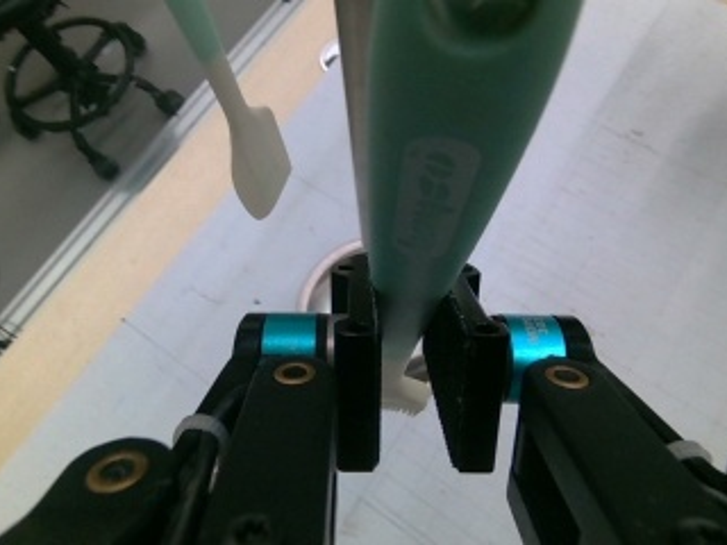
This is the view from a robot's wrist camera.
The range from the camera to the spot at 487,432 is 0.088m.
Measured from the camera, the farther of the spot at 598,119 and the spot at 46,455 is the spot at 598,119.
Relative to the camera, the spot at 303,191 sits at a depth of 0.465m.
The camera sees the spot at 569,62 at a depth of 0.494m.
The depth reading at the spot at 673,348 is 0.403m.
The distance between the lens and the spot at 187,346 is 0.425m.
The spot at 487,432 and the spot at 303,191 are 0.398m apart.
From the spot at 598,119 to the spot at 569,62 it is 0.070m.
